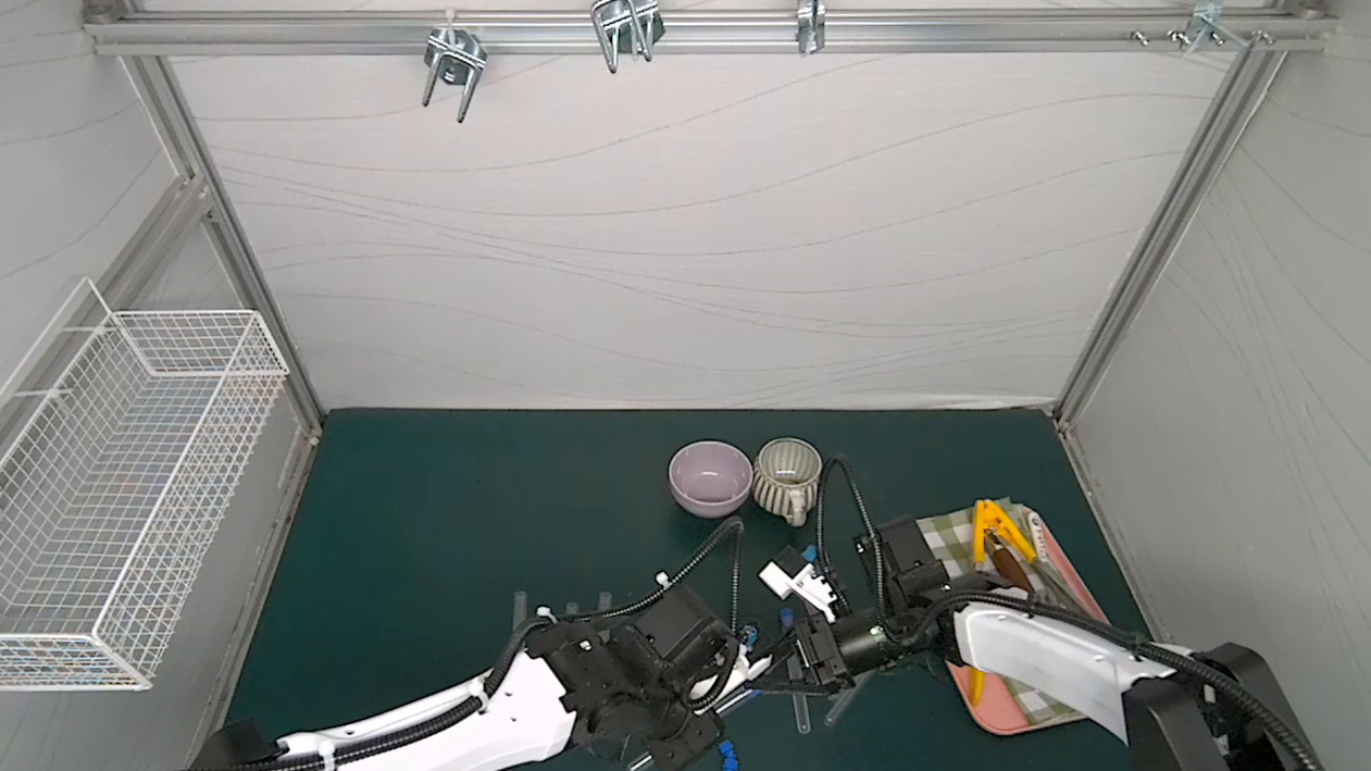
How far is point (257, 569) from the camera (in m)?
1.11
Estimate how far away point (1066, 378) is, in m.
1.24
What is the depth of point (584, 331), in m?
1.16
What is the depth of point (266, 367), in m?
0.79
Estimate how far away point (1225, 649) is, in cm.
50.5
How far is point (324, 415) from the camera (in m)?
1.24
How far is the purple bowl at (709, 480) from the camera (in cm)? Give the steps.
Opposite edges: (667, 480), (751, 480)
True size ≈ 11.7 cm
Size in the image = 751 − 667 = 84 px
Focal length ≈ 800 px
Depth = focal length × true size ÷ size in the image = 800 × 11.7 ÷ 84 = 111.4 cm
